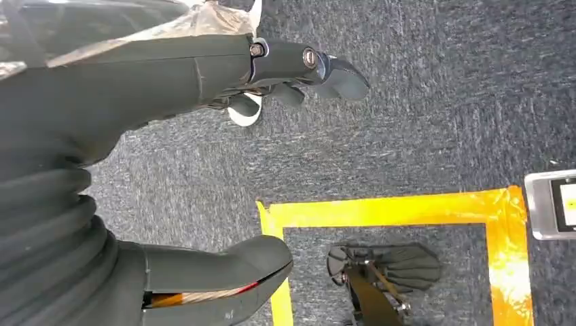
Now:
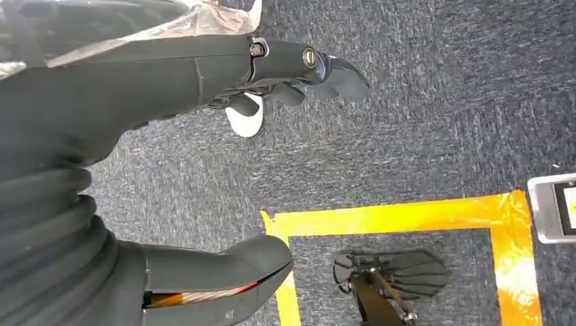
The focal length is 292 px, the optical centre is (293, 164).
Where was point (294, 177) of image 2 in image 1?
[291, 168]
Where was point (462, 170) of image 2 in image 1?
[459, 165]
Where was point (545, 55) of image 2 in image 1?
[547, 50]
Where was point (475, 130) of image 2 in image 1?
[474, 124]
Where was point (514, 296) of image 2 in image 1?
[506, 292]
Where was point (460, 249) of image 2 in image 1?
[454, 244]
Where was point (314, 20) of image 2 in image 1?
[316, 10]
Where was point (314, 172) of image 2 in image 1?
[311, 163]
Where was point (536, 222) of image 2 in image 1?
[532, 218]
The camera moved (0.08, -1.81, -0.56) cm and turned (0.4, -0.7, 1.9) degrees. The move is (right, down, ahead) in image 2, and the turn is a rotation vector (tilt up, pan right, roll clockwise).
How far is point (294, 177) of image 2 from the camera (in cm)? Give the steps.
Match in image 1: (291, 168)
Lens distortion: small
Corrected for the turn = (291, 168) rotated by (-0.4, 0.7, -1.9) degrees = (295, 170)
Parallax in y = 170 - 177 = -7 px, too small to triangulate
Estimated depth: about 71.5 cm
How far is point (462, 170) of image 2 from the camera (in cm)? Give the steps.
Match in image 1: (459, 165)
Lens distortion: small
Corrected for the turn = (459, 165) rotated by (-0.4, 0.7, -1.9) degrees = (464, 161)
Parallax in y = 161 - 170 = -9 px, too small to triangulate
Estimated depth: about 55.3 cm
